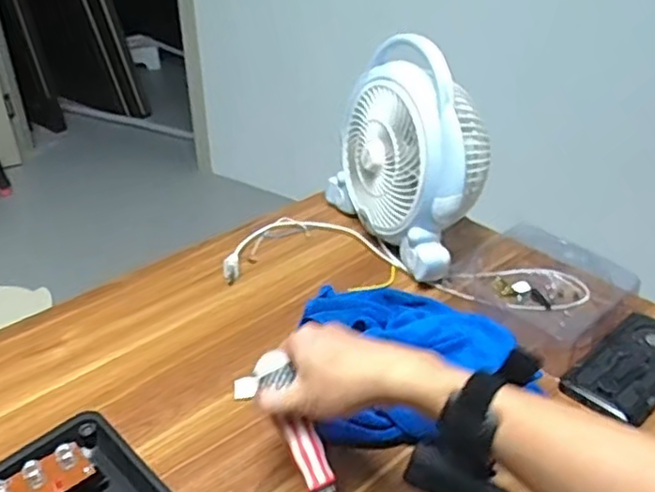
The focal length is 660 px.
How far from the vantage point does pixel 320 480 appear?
0.50 metres

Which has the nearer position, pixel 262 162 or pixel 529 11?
pixel 529 11

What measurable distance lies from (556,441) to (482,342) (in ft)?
0.84

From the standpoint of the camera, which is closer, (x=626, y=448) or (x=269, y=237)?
(x=626, y=448)

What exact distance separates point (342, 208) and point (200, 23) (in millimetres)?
1883

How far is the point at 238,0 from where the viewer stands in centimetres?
229.7

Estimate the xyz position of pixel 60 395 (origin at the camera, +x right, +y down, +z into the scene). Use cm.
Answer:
(-26.0, 14.6, 63.9)

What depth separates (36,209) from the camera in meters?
2.54

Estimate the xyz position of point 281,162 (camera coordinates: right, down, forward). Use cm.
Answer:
(-17.3, -31.6, 249.3)

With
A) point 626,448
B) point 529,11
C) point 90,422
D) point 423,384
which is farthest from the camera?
point 529,11

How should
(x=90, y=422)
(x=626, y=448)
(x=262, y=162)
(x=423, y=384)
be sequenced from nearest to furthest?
(x=626, y=448), (x=423, y=384), (x=90, y=422), (x=262, y=162)

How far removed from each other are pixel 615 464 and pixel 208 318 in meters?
0.48

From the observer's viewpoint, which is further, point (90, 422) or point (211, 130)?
point (211, 130)

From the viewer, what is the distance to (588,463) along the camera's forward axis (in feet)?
1.23

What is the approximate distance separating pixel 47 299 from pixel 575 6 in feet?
3.63

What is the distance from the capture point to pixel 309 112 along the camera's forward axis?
232.8 cm

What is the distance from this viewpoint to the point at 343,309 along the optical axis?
0.71 metres

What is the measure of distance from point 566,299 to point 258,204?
1869 millimetres

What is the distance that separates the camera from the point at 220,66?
2.58 meters

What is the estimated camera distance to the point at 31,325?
74.6 cm

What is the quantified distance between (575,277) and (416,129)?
0.27 metres

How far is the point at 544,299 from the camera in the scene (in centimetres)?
78.0

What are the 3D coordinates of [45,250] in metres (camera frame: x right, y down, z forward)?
(-1.001, 0.015, 2.326)
